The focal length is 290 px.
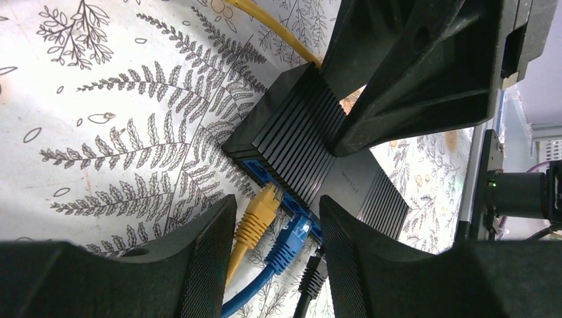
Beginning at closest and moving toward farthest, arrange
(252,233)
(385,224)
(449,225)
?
(252,233) < (385,224) < (449,225)

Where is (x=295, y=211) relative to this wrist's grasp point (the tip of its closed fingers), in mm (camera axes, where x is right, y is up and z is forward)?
(10, -10, 14)

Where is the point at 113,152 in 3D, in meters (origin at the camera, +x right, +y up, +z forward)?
(-0.071, 0.004, 0.119)

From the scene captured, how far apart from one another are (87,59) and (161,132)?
0.131 ft

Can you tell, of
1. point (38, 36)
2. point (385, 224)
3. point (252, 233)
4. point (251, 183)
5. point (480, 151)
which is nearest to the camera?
point (38, 36)

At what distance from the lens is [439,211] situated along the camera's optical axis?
0.324 meters

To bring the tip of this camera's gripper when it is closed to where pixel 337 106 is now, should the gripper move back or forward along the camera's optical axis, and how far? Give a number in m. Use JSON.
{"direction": "forward", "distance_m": 0.023}

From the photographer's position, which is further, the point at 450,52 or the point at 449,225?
the point at 449,225

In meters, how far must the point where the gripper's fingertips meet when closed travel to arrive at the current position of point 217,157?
0.038

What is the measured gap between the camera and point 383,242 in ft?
0.278

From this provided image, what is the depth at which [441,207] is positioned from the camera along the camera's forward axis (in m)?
0.326

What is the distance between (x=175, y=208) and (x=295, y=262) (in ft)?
0.283

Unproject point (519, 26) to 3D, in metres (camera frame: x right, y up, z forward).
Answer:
(0.087, 0.050, 0.103)

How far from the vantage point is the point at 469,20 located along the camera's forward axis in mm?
100

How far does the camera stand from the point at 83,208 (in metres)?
0.111

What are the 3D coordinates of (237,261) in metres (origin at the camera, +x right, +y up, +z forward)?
(-0.022, -0.048, 0.137)

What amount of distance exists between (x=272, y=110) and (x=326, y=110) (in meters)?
0.037

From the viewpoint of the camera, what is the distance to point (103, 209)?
0.115m

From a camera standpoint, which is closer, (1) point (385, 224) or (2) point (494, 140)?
(1) point (385, 224)

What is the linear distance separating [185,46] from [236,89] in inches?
1.33

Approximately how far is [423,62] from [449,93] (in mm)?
21

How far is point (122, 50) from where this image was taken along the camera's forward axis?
0.123 meters

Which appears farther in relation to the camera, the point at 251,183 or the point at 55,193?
the point at 251,183

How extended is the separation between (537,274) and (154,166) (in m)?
0.131

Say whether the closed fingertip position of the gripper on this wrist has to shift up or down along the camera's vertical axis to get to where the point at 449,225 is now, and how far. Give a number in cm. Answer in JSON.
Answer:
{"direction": "down", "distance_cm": 5.8}

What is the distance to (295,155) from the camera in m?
0.150

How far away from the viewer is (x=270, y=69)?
0.573 ft
